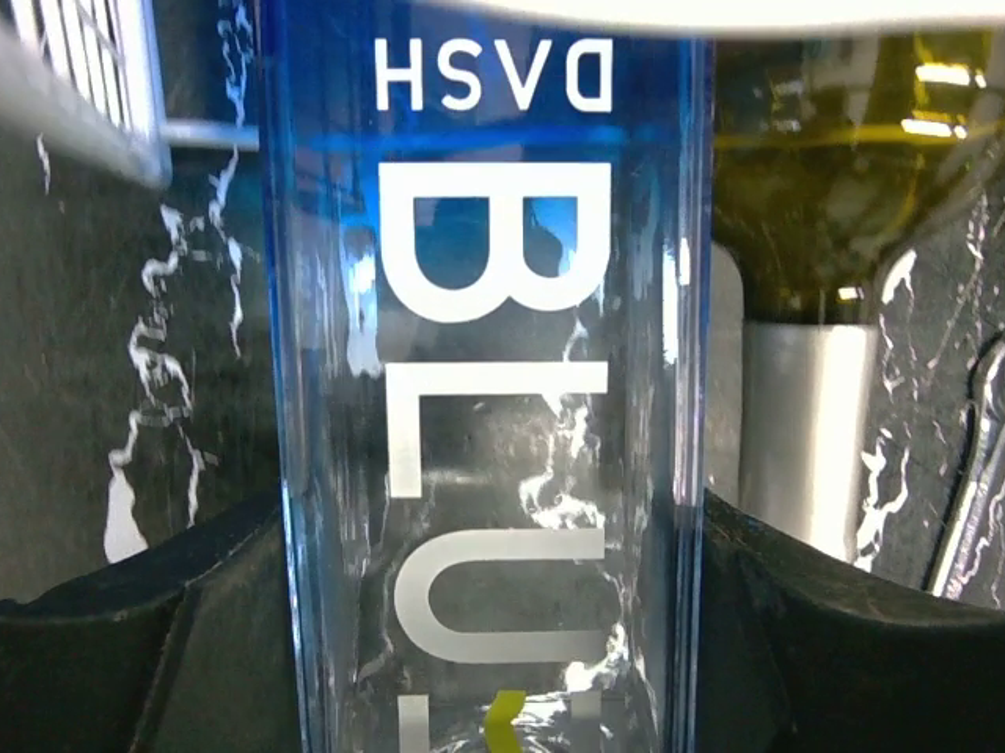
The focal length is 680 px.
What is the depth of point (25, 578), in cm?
14.7
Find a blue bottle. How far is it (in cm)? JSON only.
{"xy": [486, 148], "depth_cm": 8.2}
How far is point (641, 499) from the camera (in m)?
0.09
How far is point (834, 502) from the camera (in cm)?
15.3
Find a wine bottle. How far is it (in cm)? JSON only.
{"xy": [870, 126], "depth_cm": 12.4}
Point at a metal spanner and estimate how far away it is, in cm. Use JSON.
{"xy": [1004, 400], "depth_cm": 25.9}
